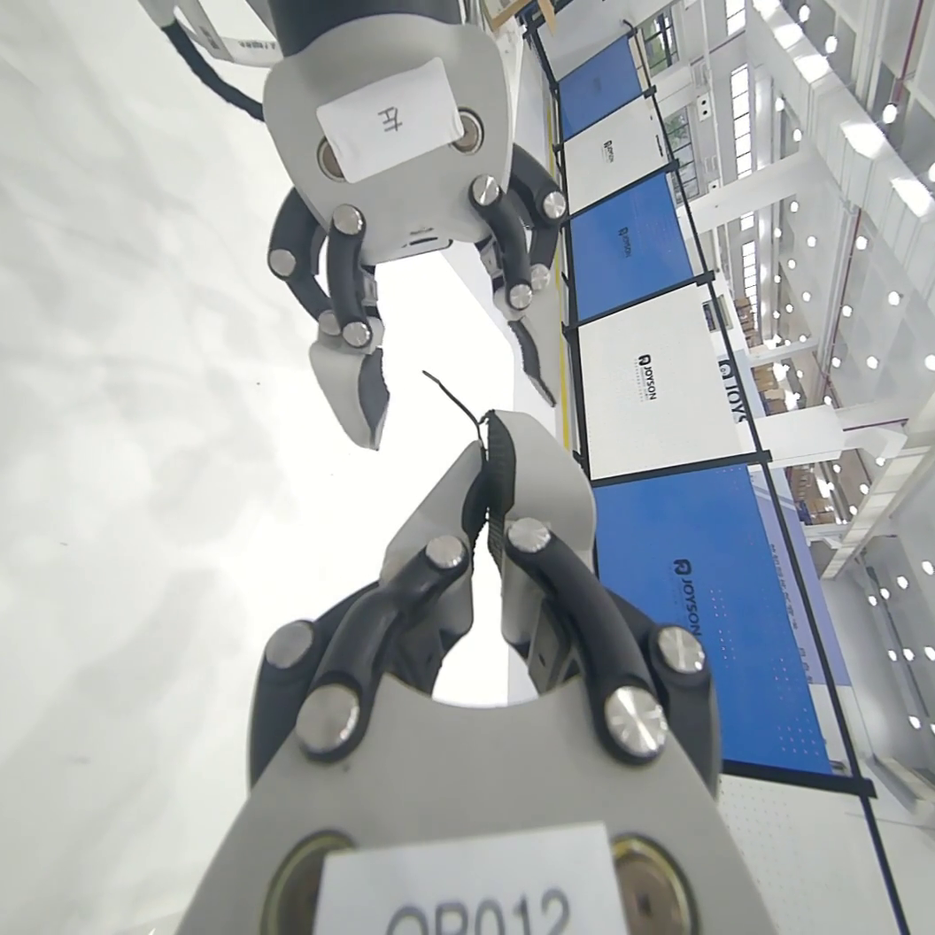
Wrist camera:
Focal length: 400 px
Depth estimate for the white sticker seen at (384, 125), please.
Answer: 0.138 metres
